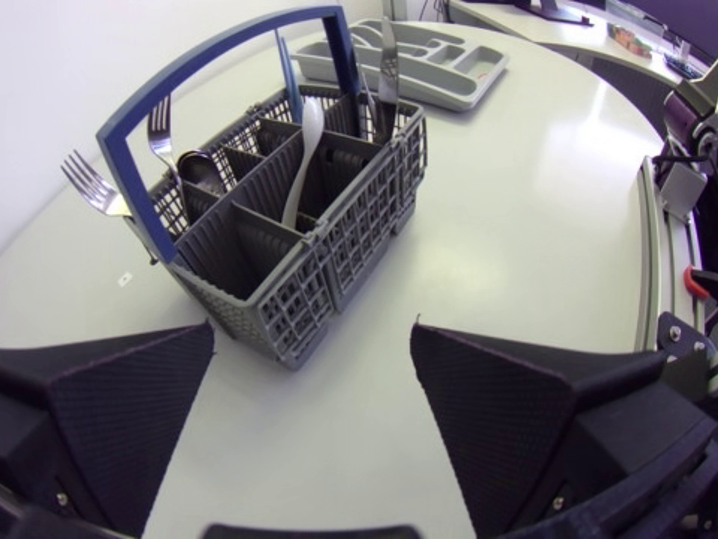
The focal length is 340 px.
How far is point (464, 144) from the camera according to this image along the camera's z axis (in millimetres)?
417

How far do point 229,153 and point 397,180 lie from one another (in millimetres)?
146

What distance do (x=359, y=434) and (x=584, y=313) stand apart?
0.745 ft

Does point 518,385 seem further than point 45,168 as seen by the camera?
No

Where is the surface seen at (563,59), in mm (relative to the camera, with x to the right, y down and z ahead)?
(547, -509, 626)

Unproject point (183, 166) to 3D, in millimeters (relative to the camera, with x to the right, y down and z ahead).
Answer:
(-138, -81, 233)

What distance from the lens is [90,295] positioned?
31.4cm

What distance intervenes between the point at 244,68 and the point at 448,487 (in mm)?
847

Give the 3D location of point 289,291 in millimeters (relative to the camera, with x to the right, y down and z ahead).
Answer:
(-39, 12, 189)

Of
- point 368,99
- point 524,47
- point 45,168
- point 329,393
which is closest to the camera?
point 329,393

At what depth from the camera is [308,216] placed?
0.281 metres

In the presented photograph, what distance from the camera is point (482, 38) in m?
0.696

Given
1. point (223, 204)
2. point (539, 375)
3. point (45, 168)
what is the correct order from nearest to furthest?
point (539, 375), point (223, 204), point (45, 168)

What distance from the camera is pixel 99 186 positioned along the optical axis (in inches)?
7.70

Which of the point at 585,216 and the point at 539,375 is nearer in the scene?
the point at 539,375

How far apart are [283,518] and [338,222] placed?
0.214 meters

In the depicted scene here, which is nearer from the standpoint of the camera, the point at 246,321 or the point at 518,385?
the point at 518,385

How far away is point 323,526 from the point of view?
0.623ft

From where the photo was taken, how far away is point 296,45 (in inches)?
28.62

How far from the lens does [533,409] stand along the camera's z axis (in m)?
0.052

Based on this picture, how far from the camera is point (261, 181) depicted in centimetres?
23.3

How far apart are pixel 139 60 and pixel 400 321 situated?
708 millimetres

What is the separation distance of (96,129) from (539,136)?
2.638 ft
